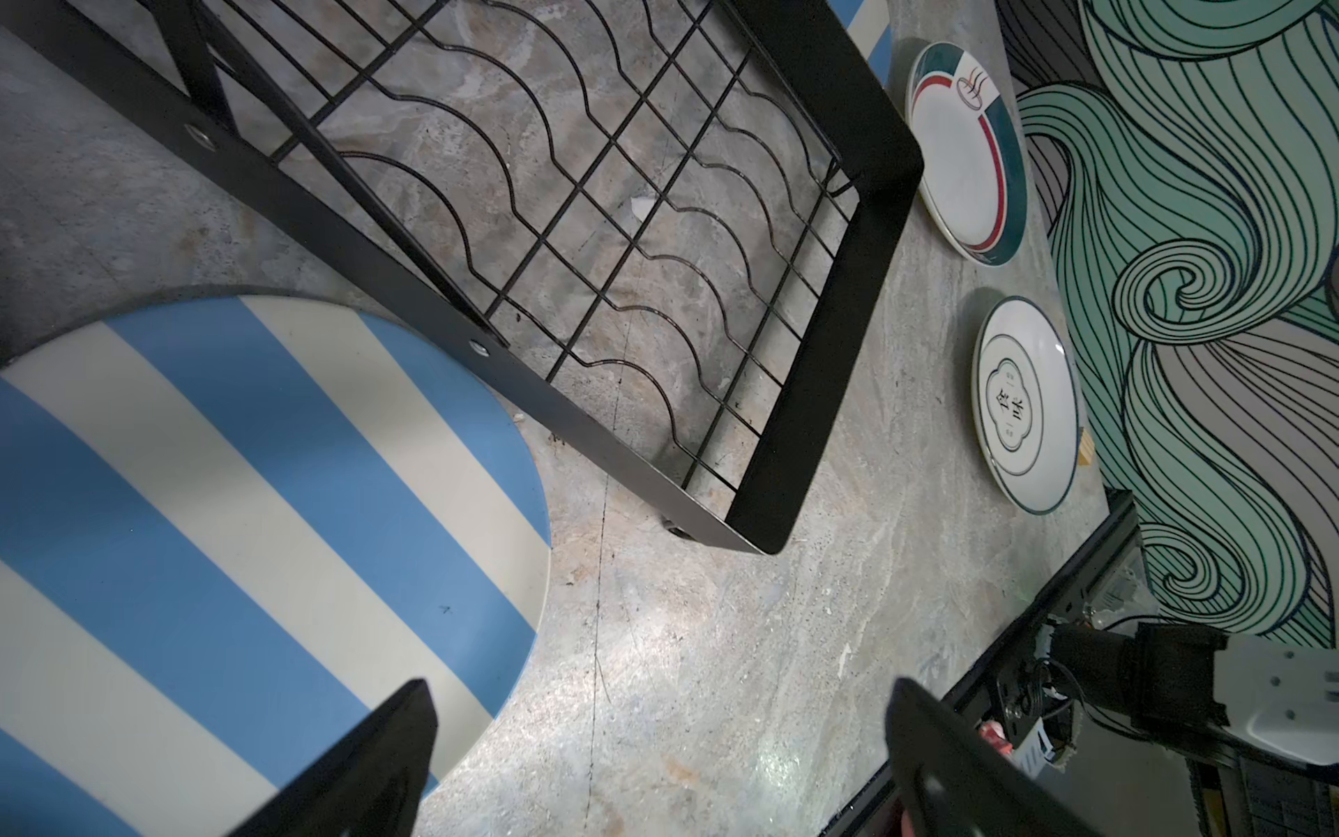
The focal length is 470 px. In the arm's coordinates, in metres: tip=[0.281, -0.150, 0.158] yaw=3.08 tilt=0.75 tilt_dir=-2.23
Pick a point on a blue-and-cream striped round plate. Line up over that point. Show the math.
Blue-and-cream striped round plate: pixel (276, 513)
Spot straight below the gripper: (513, 585)
Error right in the picture ≈ -0.090 m
Error up in the picture ≈ 0.034 m
Picture right, in the arm's axes = (cos(yaw), sin(yaw)) = (cos(3.08), sin(3.08)) = (-0.998, 0.062)
Picture up, in the arm's axes = (-sin(yaw), cos(yaw)) = (-0.062, -0.998)
Move = error right × picture right + error up × picture up = -0.090 × (-0.998, 0.062) + 0.034 × (-0.062, -0.998) = (0.088, -0.040) m
Target = tip + move = (0.281, -0.150) + (0.088, -0.040) = (0.369, -0.190) m
Length of the move = √(0.088² + (-0.040)²) = 0.097 m
Lined up to begin with (within 0.02 m)? 0.097 ≥ 0.02, so no
